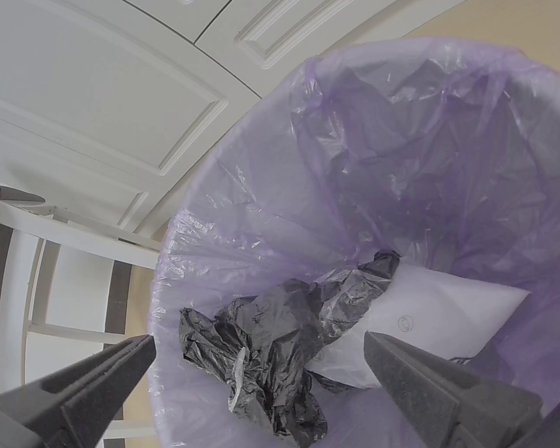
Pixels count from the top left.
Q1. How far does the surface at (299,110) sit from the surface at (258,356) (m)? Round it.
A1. 0.13

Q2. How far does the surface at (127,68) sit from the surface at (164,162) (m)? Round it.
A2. 0.27

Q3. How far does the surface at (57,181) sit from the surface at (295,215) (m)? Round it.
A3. 0.79

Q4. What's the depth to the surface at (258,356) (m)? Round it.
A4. 0.11

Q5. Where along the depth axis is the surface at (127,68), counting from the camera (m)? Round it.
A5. 0.32

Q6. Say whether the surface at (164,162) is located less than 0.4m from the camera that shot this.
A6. no

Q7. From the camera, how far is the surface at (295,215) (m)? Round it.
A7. 0.16

